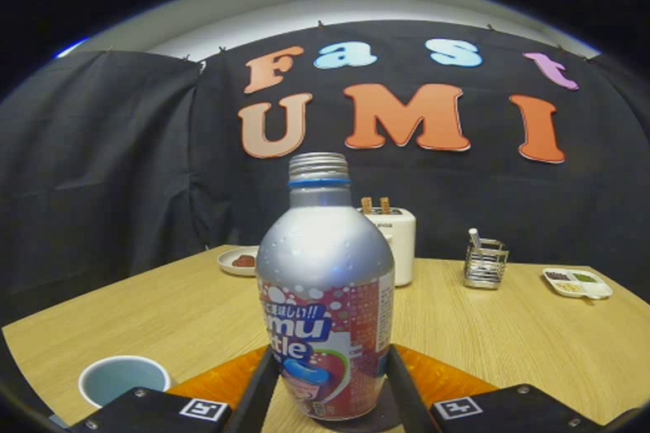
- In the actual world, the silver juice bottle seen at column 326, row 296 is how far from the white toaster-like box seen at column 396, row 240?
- Between the silver juice bottle and the white toaster-like box, the distance is 41.7 centimetres.
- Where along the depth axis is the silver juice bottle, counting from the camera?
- The silver juice bottle is at a depth of 10.4 centimetres.
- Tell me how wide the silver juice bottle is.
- The width across the silver juice bottle works out to 5.8 centimetres.
